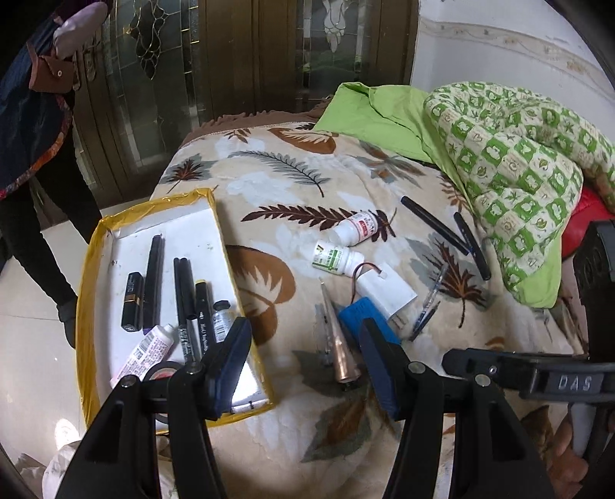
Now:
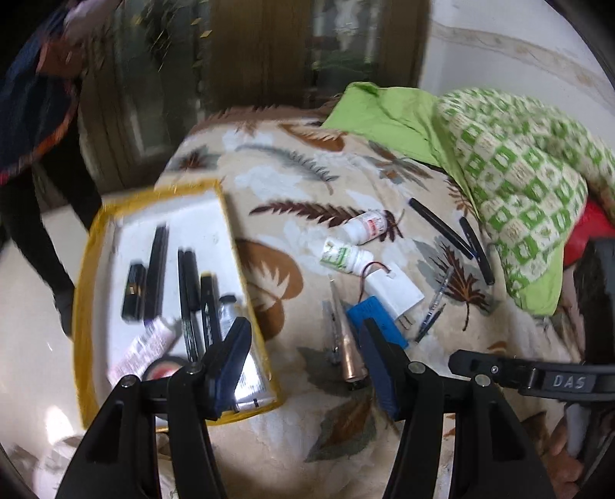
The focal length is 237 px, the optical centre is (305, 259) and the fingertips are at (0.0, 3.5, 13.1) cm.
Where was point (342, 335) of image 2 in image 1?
[333, 336]
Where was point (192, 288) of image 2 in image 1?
[188, 295]
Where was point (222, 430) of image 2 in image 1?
[219, 432]
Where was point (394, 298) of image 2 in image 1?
[386, 298]
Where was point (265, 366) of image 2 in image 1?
[258, 369]
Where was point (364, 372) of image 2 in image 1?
[356, 373]
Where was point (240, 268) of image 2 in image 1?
[232, 275]
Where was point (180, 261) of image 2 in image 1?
[176, 269]
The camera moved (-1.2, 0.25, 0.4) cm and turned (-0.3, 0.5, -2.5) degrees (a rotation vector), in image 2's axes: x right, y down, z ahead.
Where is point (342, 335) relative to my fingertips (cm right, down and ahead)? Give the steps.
Match in image 1: (333, 336)
Lens distortion: small
Corrected for the turn = (333, 336) rotated by (0.3, -0.5, 2.5) degrees = (328, 336)
Shift in x = 328 - 342 = -14 px
Pixels from centre = 328 - 305 = 23 px
Depth = (focal length × move right - pixels from centre × move ahead) / shift = (237 × (-1.2) - 23 × 0.4) / (-14) = (-284.4 - 9.2) / (-14) = -293.6 / (-14) = 21.0 cm
Right of the camera ≈ 3.4 cm
Down from the camera ≈ 7.0 cm
From the fingertips = (right, down, depth) - fingertips = (3.4, 7.0, 21.0) - (0.0, 3.5, 13.1) = (3.4, 3.5, 7.9) cm
Would closing now pinch that exact spot? no
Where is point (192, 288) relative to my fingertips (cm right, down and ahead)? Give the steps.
Match in image 1: (188, 295)
Lens distortion: small
Corrected for the turn = (188, 295) rotated by (0.3, -0.5, 2.5) degrees = (184, 289)
Shift in x = 184 - 192 = -8 px, too small to triangulate
Depth by eye ≈ 22.3 cm
Right of the camera ≈ -11.5 cm
Down from the camera ≈ 3.0 cm
From the fingertips = (right, down, depth) - fingertips = (-11.5, 3.0, 22.3) - (0.0, 3.5, 13.1) = (-11.5, -0.5, 9.2) cm
Would closing now pinch that exact spot? no
